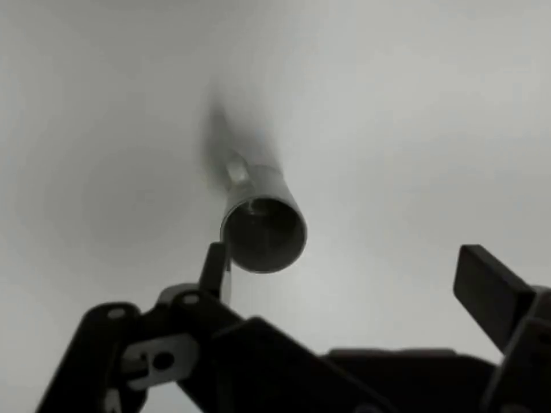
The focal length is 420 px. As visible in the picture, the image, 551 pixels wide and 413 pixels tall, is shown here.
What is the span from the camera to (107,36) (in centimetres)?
43.4

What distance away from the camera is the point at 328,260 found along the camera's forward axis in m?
0.565

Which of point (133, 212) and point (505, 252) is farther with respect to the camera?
point (505, 252)

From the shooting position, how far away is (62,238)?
0.522 m

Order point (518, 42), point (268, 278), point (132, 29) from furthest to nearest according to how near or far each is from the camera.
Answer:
point (268, 278), point (518, 42), point (132, 29)

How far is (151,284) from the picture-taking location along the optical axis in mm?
559

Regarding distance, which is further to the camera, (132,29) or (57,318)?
(57,318)

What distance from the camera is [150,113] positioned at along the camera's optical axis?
18.45 inches

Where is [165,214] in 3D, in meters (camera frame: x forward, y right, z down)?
(0.520, -0.137, 0.010)

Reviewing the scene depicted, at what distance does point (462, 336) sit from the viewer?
63.6 cm

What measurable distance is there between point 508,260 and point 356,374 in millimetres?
582

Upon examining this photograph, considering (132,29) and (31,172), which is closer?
(132,29)

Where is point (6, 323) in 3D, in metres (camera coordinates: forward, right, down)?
(0.567, -0.367, 0.160)

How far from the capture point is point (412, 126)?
498mm

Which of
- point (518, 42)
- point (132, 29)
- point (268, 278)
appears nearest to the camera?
point (132, 29)

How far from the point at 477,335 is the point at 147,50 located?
599mm

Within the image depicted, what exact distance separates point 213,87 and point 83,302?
0.338 metres

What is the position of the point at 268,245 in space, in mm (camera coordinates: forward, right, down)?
(465, -8, 44)

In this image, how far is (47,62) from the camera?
439 mm

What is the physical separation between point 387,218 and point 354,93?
0.552 ft

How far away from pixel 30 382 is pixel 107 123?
1.376 feet

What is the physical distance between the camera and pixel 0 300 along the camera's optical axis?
21.73 inches

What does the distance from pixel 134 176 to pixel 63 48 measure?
0.501ft
